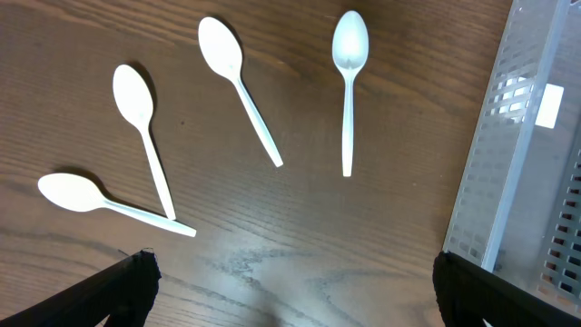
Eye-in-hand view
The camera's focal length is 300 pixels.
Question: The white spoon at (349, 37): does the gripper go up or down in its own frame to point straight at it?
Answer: Up

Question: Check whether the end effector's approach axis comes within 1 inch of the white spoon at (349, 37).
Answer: No

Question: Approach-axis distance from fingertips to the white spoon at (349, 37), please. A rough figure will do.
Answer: 26 centimetres

